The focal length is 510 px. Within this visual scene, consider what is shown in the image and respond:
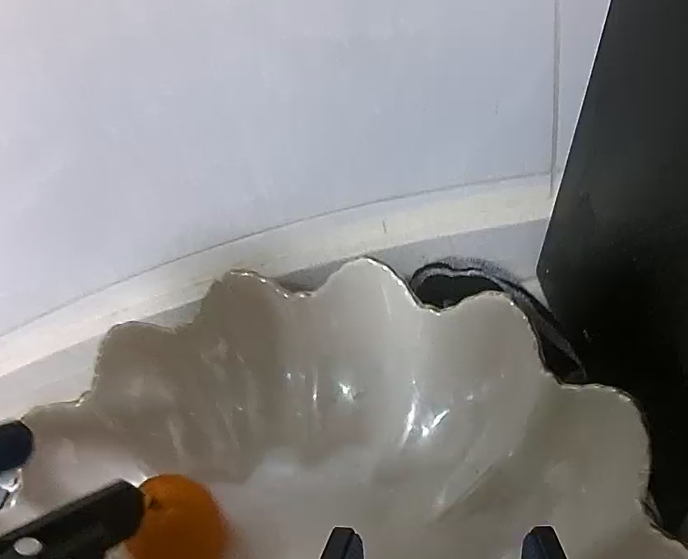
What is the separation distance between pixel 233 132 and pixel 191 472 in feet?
0.522

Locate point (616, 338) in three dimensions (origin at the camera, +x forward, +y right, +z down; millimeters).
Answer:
(161, 97, 18)

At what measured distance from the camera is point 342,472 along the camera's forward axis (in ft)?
0.684

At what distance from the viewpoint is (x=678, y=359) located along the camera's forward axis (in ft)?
0.390

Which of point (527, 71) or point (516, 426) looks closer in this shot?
point (516, 426)

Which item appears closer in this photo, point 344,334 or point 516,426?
point 516,426

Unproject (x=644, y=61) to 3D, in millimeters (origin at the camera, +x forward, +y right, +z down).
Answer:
(111, 75, -64)

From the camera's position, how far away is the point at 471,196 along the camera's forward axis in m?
0.265

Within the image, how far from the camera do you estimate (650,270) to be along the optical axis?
0.129 metres

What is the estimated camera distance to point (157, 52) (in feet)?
0.660

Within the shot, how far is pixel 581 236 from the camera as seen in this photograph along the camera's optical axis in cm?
18.4

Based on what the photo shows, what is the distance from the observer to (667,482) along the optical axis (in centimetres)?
13.5

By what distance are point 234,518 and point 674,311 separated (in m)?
0.193

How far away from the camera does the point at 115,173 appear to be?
236mm

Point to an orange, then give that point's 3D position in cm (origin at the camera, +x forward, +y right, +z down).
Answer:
(185,538), at (17.9, -6.8, 9.8)

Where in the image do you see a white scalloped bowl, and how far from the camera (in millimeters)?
(353, 279), 214 millimeters

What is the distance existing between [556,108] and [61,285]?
28.9 centimetres

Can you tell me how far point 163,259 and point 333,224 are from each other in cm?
9.7

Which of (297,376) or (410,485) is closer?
(410,485)
